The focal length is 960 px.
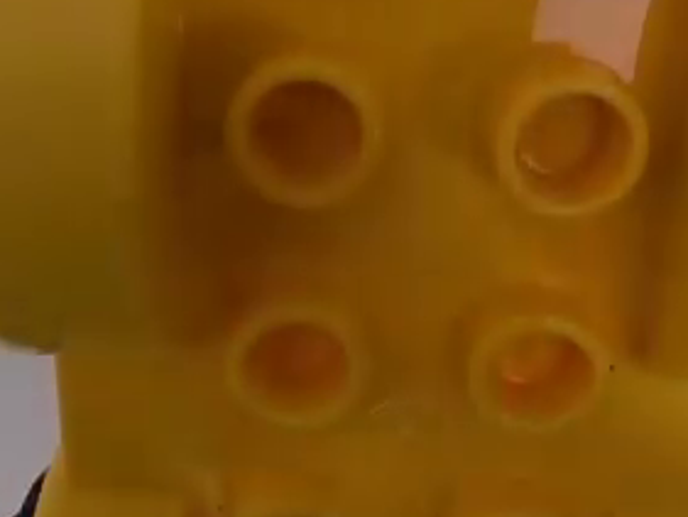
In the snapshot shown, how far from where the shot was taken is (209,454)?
2.85 inches

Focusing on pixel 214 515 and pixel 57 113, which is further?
pixel 214 515

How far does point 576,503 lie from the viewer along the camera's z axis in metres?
0.074

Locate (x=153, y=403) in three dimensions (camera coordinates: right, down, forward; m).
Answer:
(-0.014, 0.010, 0.071)

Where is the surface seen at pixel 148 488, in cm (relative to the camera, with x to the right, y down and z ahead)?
(-1.5, 1.7, 7.4)

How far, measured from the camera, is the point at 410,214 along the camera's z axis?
6.4 cm

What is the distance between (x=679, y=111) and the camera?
2.42 inches

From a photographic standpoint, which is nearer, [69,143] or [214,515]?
[69,143]

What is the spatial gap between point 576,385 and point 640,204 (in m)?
0.013

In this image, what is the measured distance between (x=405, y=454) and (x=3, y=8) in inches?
1.63

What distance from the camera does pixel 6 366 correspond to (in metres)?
0.147

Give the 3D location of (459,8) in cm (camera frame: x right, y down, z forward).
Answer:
(0.7, -1.6, 6.0)

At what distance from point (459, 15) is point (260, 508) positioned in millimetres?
39

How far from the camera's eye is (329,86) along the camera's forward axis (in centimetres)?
5.8

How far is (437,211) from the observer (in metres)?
0.064

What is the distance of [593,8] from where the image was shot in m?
0.060

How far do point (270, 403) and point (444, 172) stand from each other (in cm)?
2.0

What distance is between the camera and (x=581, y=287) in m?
0.066

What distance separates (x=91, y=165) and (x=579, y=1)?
32 mm
